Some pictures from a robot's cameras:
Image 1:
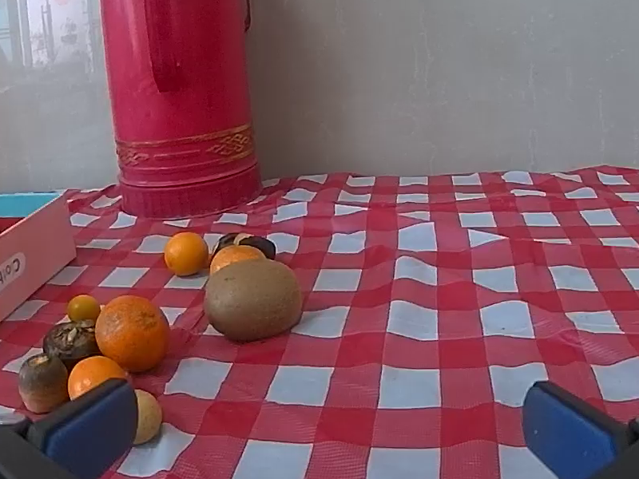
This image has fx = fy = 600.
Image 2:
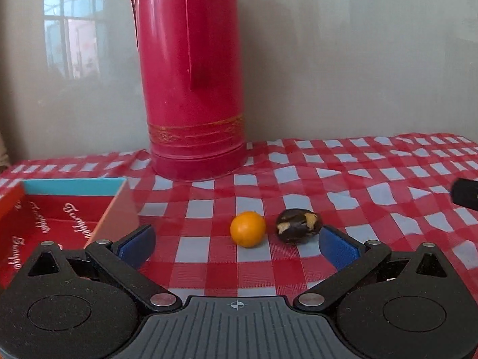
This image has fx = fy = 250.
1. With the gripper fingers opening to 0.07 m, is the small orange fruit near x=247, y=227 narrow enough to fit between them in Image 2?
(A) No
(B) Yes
B
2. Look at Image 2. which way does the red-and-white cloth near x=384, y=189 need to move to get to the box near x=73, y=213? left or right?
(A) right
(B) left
B
